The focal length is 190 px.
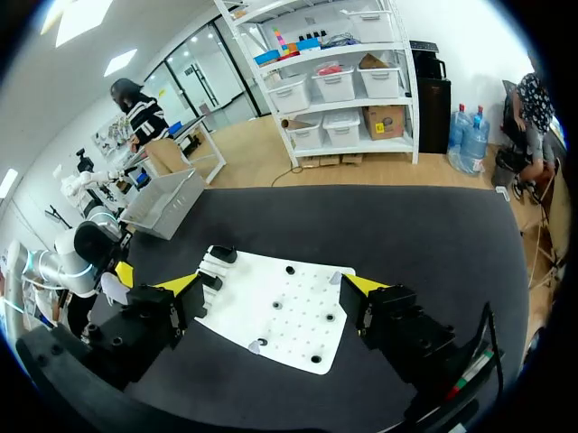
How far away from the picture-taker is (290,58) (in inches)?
40.13

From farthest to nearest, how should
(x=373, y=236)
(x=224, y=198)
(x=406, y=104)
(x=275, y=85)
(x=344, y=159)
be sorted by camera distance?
(x=344, y=159)
(x=275, y=85)
(x=406, y=104)
(x=224, y=198)
(x=373, y=236)

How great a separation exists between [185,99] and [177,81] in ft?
1.61

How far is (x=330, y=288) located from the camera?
250mm

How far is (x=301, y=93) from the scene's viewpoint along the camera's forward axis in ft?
3.88

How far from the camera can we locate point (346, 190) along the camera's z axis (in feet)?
1.22

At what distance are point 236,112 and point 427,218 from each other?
398.1cm

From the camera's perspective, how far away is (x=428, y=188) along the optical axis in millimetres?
292

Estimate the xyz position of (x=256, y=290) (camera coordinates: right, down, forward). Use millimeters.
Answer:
(-34, 130, 289)

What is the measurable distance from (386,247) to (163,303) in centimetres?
29.5

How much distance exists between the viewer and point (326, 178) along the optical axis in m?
1.58

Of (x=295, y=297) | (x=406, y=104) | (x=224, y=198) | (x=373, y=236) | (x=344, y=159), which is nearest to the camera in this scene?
(x=295, y=297)

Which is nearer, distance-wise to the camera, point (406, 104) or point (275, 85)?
point (406, 104)

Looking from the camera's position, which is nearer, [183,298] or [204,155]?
[183,298]

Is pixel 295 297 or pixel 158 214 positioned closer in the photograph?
pixel 295 297

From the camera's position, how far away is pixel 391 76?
2.758ft

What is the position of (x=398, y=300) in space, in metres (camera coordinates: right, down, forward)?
(0.053, 0.040, 0.065)

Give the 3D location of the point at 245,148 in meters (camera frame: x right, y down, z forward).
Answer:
(-0.467, -0.891, 2.613)

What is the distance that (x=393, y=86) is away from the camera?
2.956 ft

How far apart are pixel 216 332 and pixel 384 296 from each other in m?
0.29

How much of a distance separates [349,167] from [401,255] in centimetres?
145.3

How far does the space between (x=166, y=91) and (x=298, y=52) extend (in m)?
3.73

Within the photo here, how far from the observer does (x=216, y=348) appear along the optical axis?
0.24m
